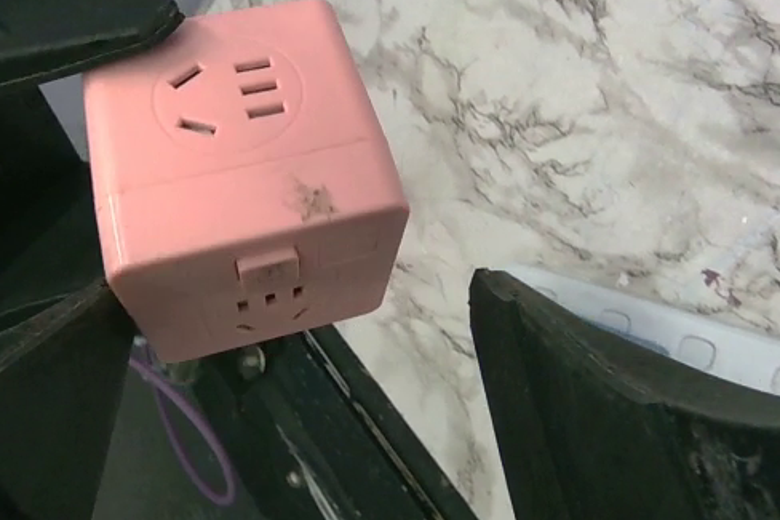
Input: If this photo were printed and then turned round through a half circle, which side would the white power strip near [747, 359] be on, right or left?
Output: left
Input: Towing the pink plug and the white power strip away from the lens together, is the white power strip the trailing one?
Output: no
Input: Excluding the object nearer the right edge of the view, which one remains, the pink plug or the white power strip?
Output: the pink plug
Input: Between the pink plug and the image centre, which has the larger pixel x-coordinate, the centre or the object?
Output: the centre
Input: If you set aside whichever of the pink plug and the white power strip is farther from the camera, is the white power strip what remains?
Output: no
